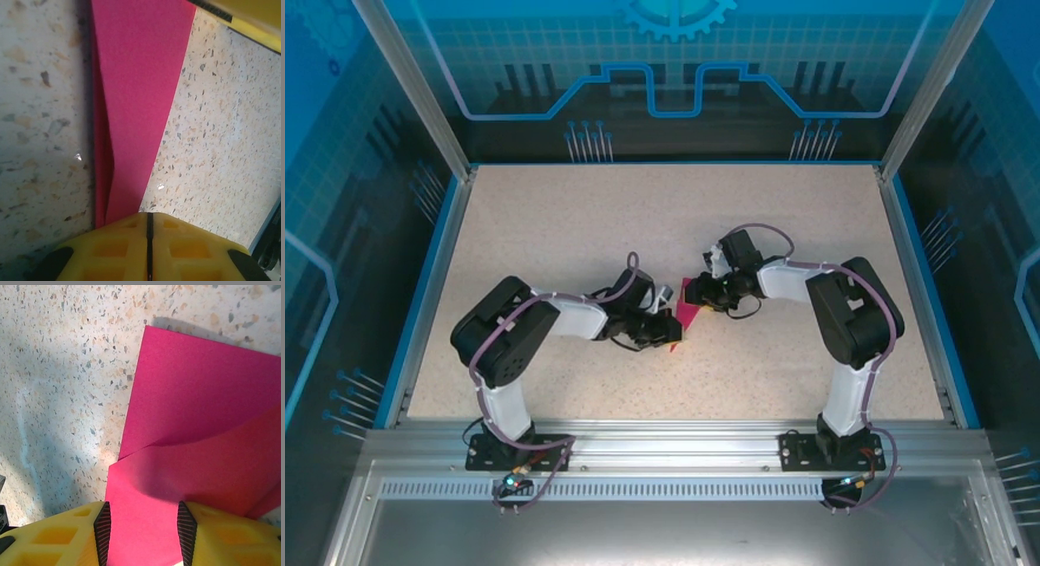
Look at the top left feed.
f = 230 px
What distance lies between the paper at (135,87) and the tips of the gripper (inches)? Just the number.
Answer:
2.2
